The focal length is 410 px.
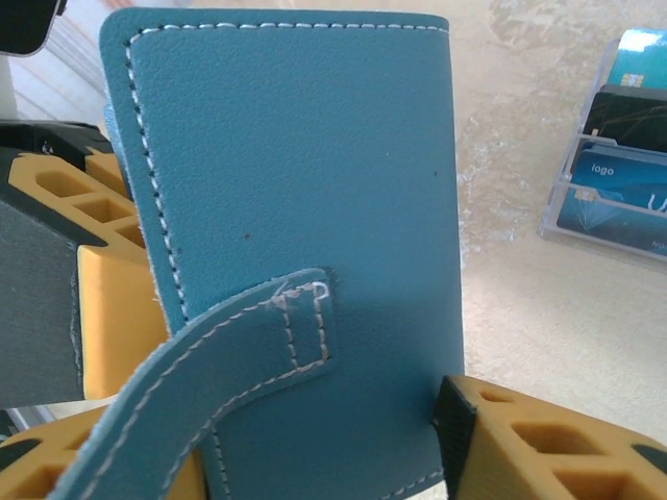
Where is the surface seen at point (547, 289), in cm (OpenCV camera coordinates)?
(14.7, 2.8, 27.8)

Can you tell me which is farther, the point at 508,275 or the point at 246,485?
the point at 508,275

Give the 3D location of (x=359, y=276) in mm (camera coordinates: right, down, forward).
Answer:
(5, 6, 78)

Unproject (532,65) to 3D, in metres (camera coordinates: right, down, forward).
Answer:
(0.173, -0.157, 0.351)

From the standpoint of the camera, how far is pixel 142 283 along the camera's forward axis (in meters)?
0.081

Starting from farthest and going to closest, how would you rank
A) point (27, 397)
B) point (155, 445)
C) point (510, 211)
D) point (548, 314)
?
point (510, 211)
point (548, 314)
point (27, 397)
point (155, 445)

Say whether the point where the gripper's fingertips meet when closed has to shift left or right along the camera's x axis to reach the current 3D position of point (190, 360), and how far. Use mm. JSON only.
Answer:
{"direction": "left", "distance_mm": 22}

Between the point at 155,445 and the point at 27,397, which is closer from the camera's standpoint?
the point at 155,445

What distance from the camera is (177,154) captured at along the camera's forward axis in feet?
0.208

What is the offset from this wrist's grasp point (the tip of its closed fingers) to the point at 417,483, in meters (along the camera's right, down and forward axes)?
(0.019, 0.021, 0.001)

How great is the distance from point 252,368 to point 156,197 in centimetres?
3.2

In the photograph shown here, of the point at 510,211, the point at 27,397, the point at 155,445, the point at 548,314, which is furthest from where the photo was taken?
the point at 510,211

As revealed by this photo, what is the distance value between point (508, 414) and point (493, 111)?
328 millimetres

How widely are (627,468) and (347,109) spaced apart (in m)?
0.069

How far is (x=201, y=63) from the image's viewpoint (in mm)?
62

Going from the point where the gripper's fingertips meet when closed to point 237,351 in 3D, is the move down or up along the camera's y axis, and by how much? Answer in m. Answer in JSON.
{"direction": "up", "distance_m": 0.017}

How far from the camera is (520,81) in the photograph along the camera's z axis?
1.145 ft

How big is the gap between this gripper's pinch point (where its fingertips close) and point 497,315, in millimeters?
222

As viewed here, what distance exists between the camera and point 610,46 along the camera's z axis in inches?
10.35

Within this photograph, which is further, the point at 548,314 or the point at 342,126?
the point at 548,314

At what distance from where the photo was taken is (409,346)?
8.6 cm

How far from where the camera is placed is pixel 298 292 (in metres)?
0.072

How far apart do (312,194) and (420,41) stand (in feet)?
0.115

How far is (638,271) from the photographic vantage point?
26.2 cm

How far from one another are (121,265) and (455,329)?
7.2 cm

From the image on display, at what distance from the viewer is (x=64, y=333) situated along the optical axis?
82 mm

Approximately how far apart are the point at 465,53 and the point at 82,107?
21.63 inches
